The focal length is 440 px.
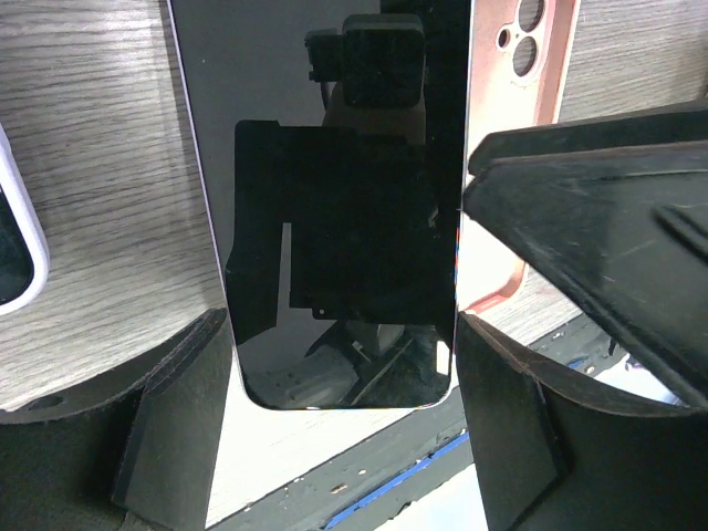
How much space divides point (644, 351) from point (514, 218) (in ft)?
0.127

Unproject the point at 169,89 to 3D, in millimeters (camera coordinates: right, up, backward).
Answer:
(-53, 51, -123)

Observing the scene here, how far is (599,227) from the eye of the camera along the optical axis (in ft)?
0.290

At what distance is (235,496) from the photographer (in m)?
0.220

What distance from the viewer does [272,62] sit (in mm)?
109

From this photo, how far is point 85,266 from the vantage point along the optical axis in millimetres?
132

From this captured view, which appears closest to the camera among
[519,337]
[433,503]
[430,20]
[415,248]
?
[430,20]

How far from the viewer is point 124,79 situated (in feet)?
0.381

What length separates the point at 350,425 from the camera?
0.247 meters

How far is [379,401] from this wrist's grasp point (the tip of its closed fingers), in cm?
3.5

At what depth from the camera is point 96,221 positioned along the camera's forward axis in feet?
0.420

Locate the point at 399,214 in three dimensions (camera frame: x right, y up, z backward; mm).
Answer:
(13, 16, -127)

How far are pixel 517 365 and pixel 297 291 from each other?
71 mm

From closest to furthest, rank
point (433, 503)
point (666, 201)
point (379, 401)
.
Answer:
1. point (666, 201)
2. point (379, 401)
3. point (433, 503)

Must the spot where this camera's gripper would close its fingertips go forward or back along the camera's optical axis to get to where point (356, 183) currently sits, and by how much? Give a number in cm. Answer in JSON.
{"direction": "back", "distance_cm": 2.6}

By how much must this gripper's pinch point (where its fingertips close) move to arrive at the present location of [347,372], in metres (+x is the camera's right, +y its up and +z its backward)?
(0.001, -0.019, -0.004)

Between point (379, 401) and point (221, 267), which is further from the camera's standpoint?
point (379, 401)

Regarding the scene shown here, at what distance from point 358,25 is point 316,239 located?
58 millimetres

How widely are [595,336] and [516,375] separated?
351mm

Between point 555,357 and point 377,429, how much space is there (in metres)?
0.185

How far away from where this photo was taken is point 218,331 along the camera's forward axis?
12.3 centimetres

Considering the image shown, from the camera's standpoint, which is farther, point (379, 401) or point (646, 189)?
point (379, 401)

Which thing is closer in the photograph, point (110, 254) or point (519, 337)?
point (110, 254)

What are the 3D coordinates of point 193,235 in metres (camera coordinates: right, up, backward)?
(-0.055, 0.011, -0.146)

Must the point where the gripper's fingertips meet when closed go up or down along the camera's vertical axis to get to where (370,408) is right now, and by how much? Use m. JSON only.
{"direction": "down", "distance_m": 0.034}

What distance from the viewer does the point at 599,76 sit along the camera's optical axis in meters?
0.224

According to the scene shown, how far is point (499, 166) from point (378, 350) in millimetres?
79
